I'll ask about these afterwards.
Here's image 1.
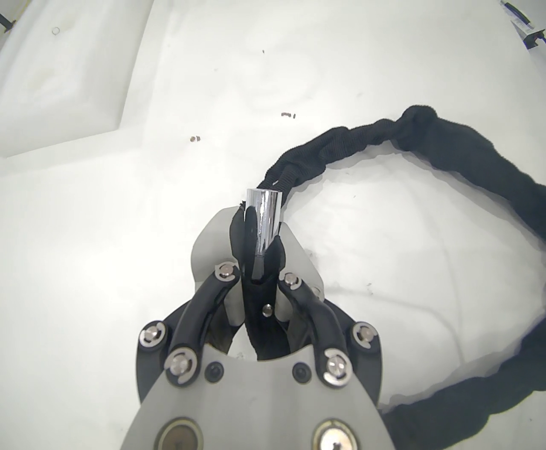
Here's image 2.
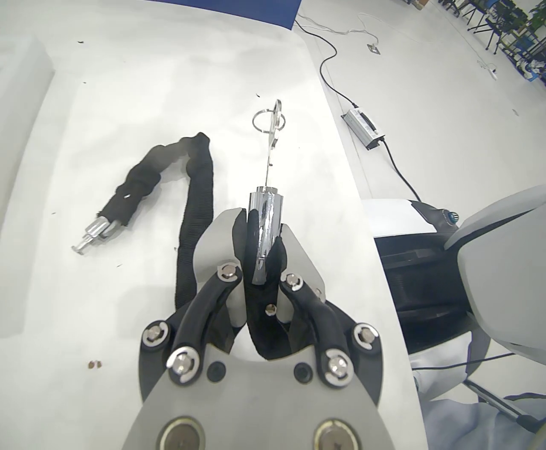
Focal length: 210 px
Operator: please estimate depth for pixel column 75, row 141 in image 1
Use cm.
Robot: Around 20.6 centimetres.
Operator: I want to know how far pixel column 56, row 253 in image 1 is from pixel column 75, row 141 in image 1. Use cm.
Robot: It's about 12.1 centimetres.
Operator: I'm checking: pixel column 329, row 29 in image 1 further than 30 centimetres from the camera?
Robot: no
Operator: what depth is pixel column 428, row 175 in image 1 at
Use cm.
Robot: 13.2 centimetres, roughly.
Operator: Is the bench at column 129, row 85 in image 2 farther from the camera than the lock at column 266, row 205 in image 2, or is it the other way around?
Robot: That would be the bench.
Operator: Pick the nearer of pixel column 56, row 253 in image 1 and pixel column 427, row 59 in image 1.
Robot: Closer: pixel column 427, row 59 in image 1
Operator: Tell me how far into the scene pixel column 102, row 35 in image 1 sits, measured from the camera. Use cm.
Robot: Around 17.9 centimetres.
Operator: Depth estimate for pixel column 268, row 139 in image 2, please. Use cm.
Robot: I'd estimate 26.7 centimetres.
